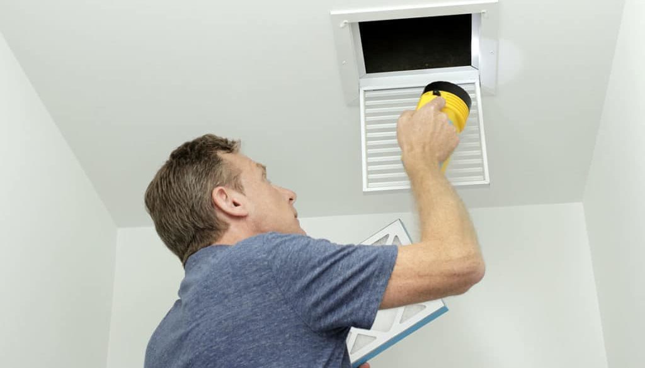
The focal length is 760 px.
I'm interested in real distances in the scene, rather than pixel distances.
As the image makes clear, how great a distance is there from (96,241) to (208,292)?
1.26 meters

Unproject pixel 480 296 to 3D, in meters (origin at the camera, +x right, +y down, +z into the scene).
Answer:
(0.48, 0.34, 2.31)

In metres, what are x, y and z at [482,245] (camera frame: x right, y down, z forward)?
(0.50, 0.19, 2.36)

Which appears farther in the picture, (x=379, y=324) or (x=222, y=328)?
(x=379, y=324)

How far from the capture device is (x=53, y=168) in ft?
7.05

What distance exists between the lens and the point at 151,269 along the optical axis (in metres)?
2.47

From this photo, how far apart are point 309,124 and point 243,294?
100 centimetres

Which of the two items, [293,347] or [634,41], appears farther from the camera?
[634,41]

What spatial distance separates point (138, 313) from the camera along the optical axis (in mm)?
2418

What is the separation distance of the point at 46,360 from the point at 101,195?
578 millimetres

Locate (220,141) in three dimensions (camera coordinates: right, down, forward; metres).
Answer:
(-0.20, -0.09, 1.51)

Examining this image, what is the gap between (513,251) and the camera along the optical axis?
2.35 metres

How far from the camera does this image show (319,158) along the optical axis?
226 cm

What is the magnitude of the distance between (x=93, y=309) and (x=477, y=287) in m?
1.17

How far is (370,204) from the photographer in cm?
242

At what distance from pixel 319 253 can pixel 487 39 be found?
36.3 inches

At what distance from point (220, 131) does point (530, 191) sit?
97 centimetres

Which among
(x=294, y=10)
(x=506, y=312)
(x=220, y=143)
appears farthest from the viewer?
(x=506, y=312)

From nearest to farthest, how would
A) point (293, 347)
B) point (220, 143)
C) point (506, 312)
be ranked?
1. point (293, 347)
2. point (220, 143)
3. point (506, 312)

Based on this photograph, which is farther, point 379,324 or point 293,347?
point 379,324

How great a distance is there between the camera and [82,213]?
2289 mm

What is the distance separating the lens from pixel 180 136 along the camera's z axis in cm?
219

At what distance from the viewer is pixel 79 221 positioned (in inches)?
89.5
